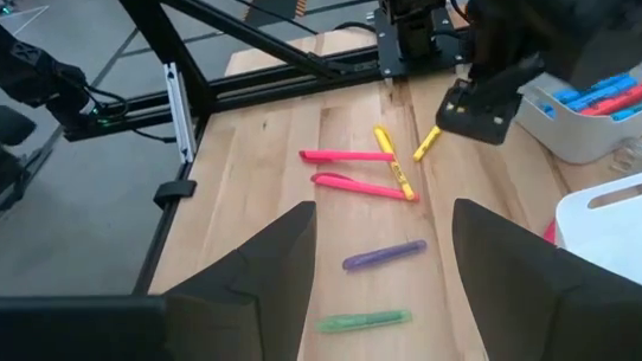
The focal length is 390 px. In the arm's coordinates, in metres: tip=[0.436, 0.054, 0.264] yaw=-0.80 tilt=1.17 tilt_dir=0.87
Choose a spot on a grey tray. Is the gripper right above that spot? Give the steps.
Grey tray: at (591, 130)
Going straight down, the gripper lands: below the image
Gap right in the image ≈ 0.195 m
Gap up in the image ≈ 0.235 m
Image right, in the arm's axes = (cos(yaw), sin(yaw)) = (cos(-0.80), sin(-0.80)) = (0.697, -0.717)
Image up, in the arm's axes = (-sin(yaw), cos(yaw)) = (0.717, 0.697)
Move = gap right × image right + gap up × image up = 0.195 × (0.697, -0.717) + 0.235 × (0.717, 0.697) = (0.304, 0.024) m
New position = tip + move = (0.436, 0.054) + (0.304, 0.024) = (0.740, 0.078) m
Length of the move = √(0.304² + 0.024²) = 0.305 m
Lined up (within 0.02 m)? 0.305 ≥ 0.02, so no
